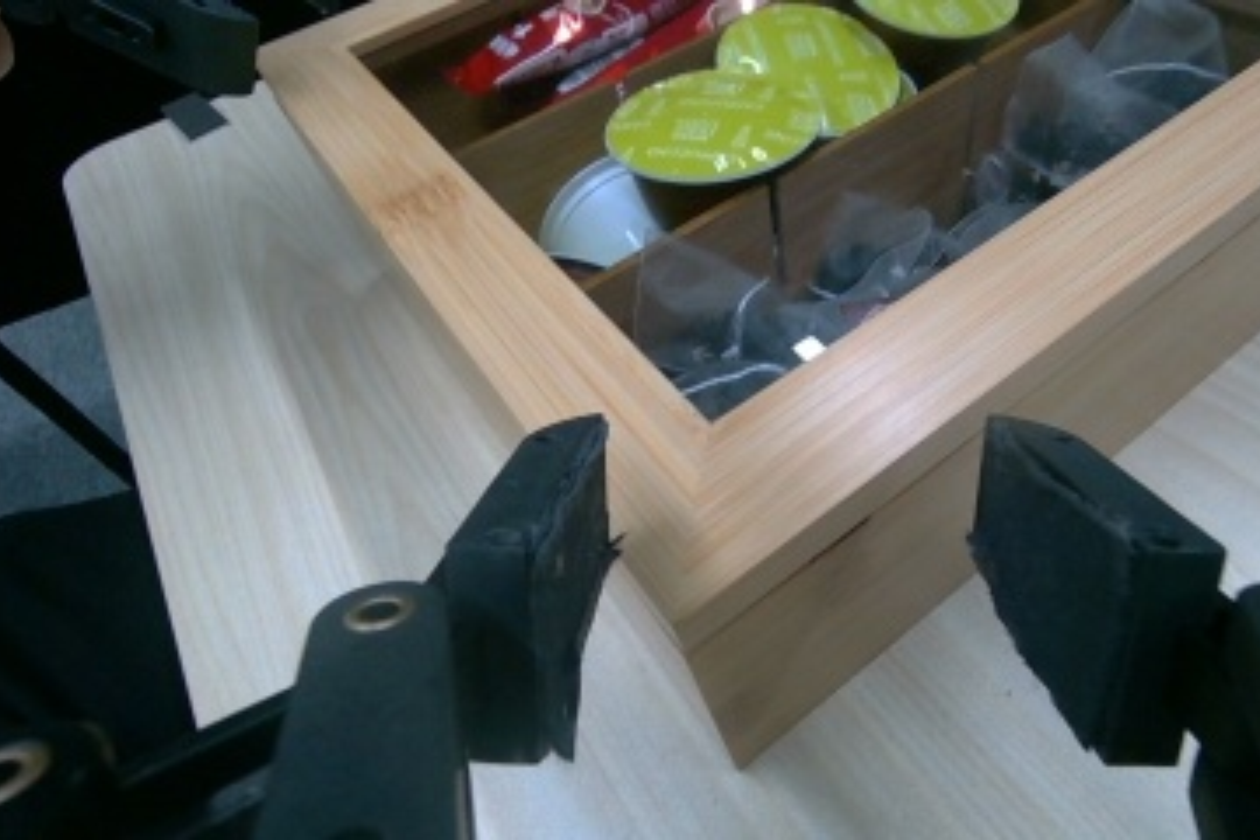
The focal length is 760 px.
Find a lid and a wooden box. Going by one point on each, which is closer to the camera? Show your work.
Lid: pixel (715, 127), depth: about 18.0 cm
Wooden box: pixel (792, 505), depth: about 11.1 cm
Compare the depths: 11.1 < 18.0
Answer: wooden box
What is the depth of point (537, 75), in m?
0.227
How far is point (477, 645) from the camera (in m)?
0.069
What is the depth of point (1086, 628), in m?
0.075
